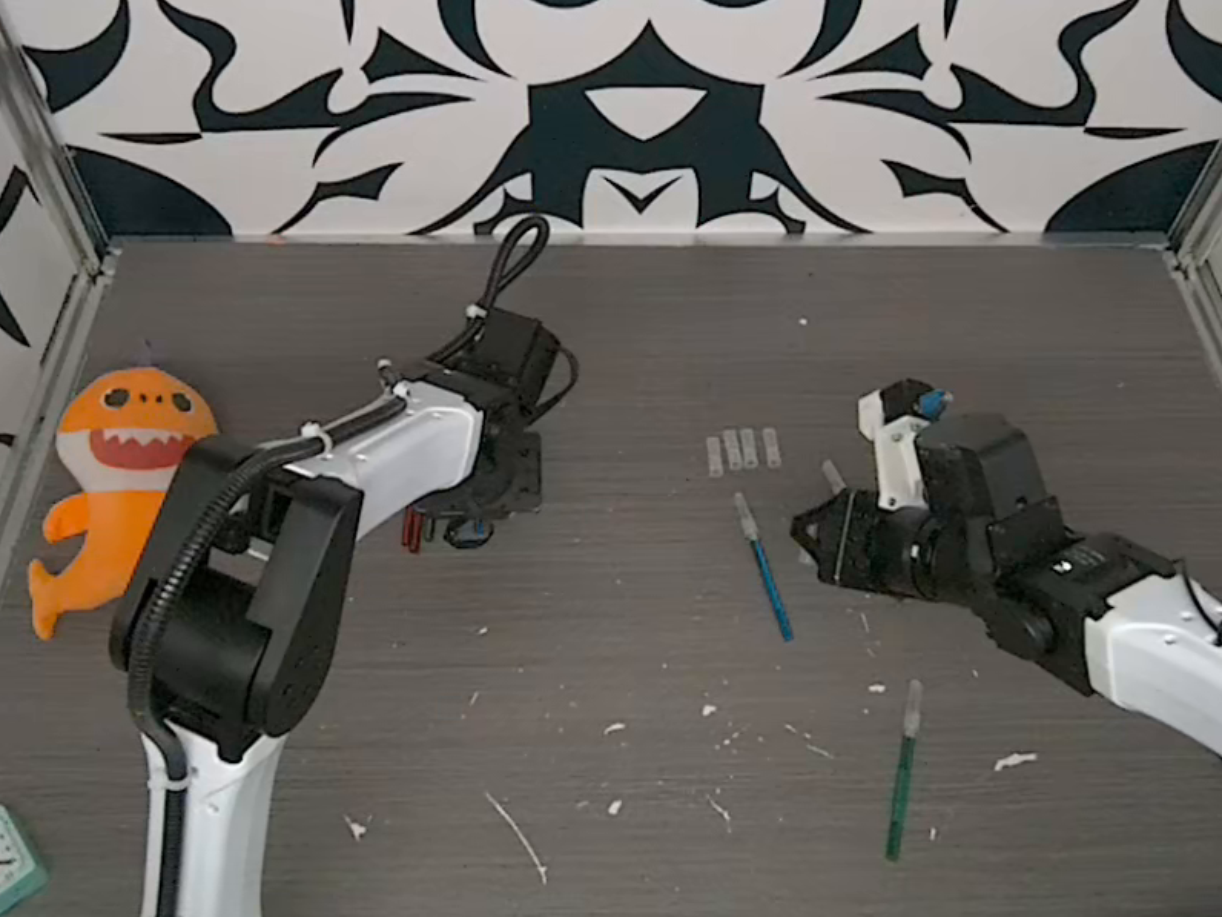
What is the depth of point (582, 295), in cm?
126.1
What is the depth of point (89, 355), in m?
1.185
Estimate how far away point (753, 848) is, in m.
0.855
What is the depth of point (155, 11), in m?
1.061
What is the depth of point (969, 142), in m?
1.186
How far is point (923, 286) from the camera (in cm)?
122.4
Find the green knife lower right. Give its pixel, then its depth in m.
(912, 719), 0.897 m
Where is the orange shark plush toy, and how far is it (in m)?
(122, 440), 0.959 m
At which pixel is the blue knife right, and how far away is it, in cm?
(772, 592), 97.6 cm
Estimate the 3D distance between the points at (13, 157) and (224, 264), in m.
0.228
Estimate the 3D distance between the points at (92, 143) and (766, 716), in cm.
85.9
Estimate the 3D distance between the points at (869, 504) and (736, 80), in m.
0.523
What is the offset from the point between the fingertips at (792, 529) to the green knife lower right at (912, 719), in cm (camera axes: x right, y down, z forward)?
9.7, 15.0, 2.6
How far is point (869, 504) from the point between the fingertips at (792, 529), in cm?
10.7
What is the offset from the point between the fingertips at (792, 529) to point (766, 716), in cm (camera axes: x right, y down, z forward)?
-1.4, 15.2, 3.9
